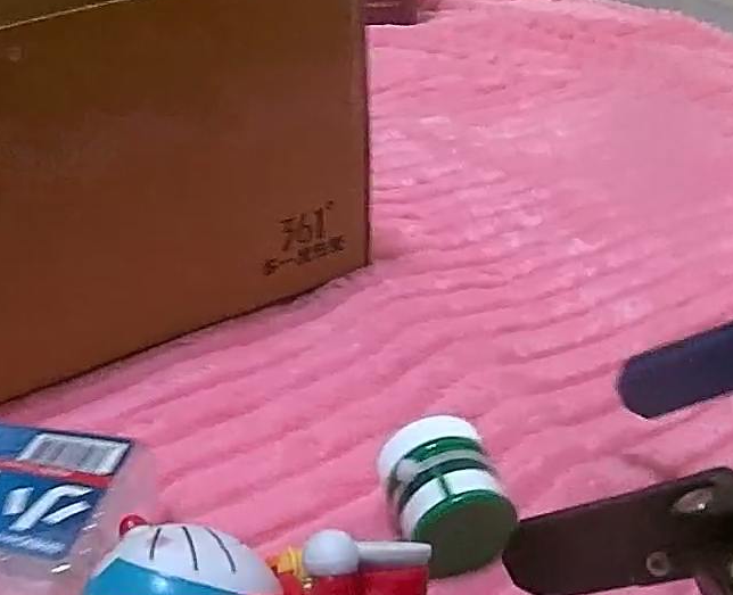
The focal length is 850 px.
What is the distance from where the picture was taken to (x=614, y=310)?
1.117 ft

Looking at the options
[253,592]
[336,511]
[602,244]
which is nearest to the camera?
[253,592]

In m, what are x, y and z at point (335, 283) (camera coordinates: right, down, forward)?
(-0.013, -0.006, 0.342)

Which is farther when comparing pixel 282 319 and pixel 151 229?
pixel 282 319

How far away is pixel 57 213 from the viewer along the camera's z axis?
10.05 inches

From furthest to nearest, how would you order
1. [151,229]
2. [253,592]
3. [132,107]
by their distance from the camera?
1. [151,229]
2. [132,107]
3. [253,592]

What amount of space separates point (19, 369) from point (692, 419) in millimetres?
231

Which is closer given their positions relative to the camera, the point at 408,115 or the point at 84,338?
the point at 84,338

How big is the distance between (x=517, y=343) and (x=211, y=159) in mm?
127

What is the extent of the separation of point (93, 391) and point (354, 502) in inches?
4.04

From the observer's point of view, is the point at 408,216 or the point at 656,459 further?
the point at 408,216

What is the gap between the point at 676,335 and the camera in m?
0.326

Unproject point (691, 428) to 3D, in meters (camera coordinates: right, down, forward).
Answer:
(0.112, 0.041, 0.273)

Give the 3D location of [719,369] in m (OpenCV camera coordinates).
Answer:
(0.094, 0.016, 0.211)

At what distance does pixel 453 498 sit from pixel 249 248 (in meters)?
0.139

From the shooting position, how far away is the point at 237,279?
1.026 feet

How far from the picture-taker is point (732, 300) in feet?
1.170

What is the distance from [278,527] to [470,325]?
0.123 m

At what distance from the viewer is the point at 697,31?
88.5cm

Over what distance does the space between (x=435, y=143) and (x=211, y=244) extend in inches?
9.34

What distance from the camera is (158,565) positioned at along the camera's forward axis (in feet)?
0.425

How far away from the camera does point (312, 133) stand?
30.6cm

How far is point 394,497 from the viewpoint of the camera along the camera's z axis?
0.730 feet
